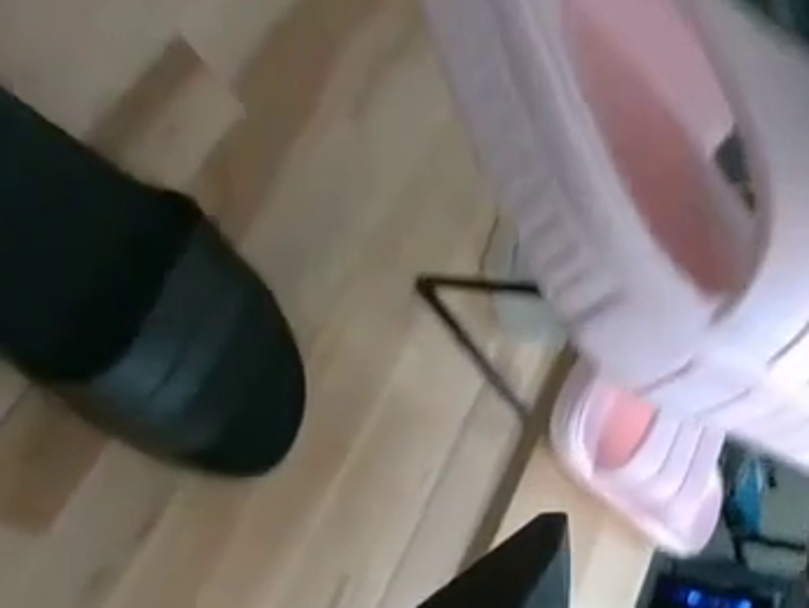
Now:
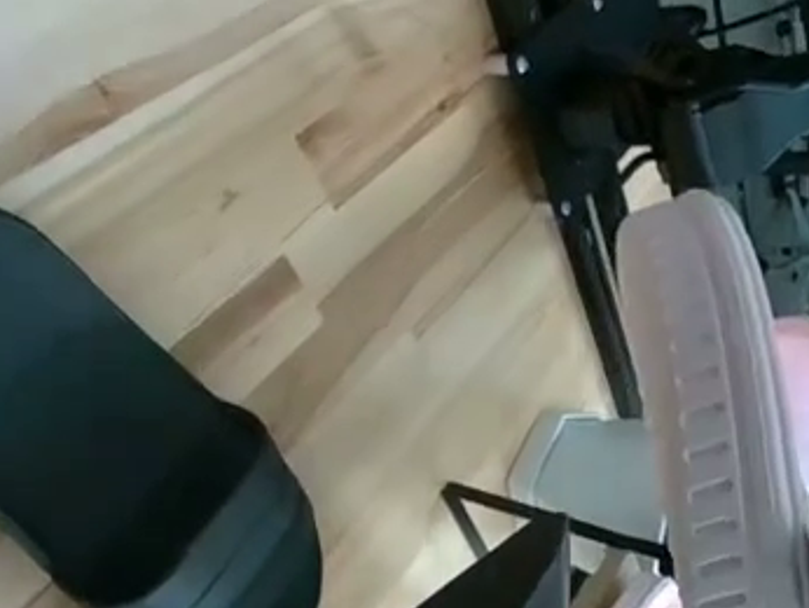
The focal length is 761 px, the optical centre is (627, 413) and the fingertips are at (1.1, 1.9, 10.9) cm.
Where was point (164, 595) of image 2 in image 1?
[131, 366]
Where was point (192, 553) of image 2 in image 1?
[149, 324]
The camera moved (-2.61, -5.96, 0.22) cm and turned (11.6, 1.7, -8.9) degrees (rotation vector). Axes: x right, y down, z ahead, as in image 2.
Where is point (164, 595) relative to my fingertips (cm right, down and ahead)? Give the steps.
In image 1: (131, 366)
Lens distortion: small
Without the rotation = (131, 366) rotated by (-11.6, -1.7, 8.9) degrees = (101, 441)
Shift in y = 441 - 595 = -154 px
Pixels from centre = 441 - 413 = 28 px
Depth = (focal length · move down - pixels from centre · move ahead) / shift = (761 · (-5.96) - 28 · 0.22) / (-154) = (-4535.56 - 6.16) / (-154) = -4541.72 / (-154) = 29.5 cm
Right of the camera ≈ -18.2 cm
Down from the camera ≈ 7.1 cm
Offset = (right, down, depth) - fingertips = (-18.2, 7.1, 29.5) - (1.1, 1.9, 10.9) = (-19.3, 5.2, 18.6) cm
If I closed now, would that point be between the fingertips? no
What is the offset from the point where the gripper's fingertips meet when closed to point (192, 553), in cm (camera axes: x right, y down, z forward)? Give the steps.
In image 1: (149, 324)
Lens distortion: small
Without the rotation = (149, 324) rotated by (-11.6, -1.7, 8.9) degrees = (131, 403)
Shift in y = 403 - 553 = -150 px
Pixels from centre = 403 - 413 = -10 px
Depth = (focal length · move down - pixels from centre · move ahead) / shift = (761 · (-5.96) - (-10) · 0.22) / (-150) = (-4535.56 - (-2.2)) / (-150) = -4533.36 / (-150) = 30.2 cm
Right of the camera ≈ -17.4 cm
Down from the camera ≈ 5.6 cm
Offset = (right, down, depth) - fingertips = (-17.4, 5.6, 30.2) - (1.1, 1.9, 10.9) = (-18.5, 3.7, 19.3) cm
If I closed now, would that point be between the fingertips? no
